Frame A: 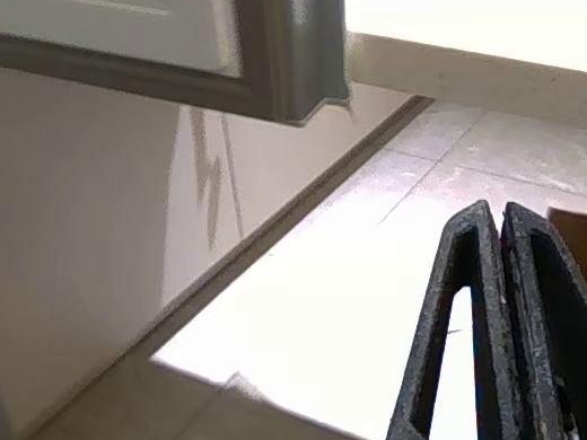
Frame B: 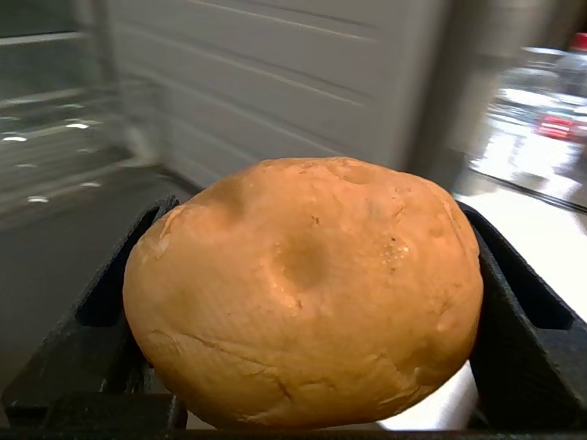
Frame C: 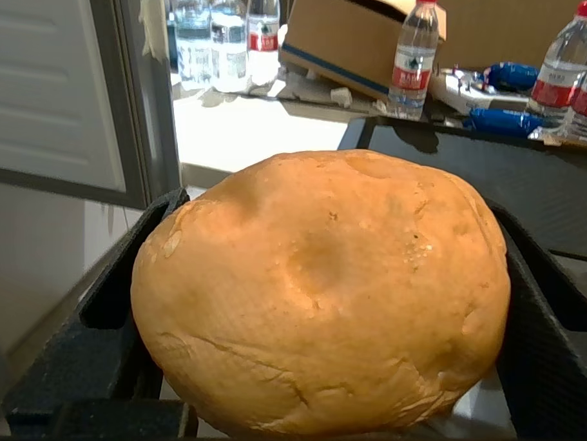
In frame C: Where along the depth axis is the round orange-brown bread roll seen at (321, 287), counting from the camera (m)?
0.07 meters from the camera.
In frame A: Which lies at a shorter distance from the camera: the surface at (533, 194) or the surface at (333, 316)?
Looks like the surface at (333, 316).
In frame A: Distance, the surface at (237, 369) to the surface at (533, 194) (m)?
Just about 0.77 meters.
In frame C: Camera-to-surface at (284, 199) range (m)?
I'd estimate 0.07 meters.
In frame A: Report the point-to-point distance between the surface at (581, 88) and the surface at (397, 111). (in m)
It's about 1.61 meters.
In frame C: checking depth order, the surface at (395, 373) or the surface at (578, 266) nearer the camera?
Pretty sure it's the surface at (395, 373).
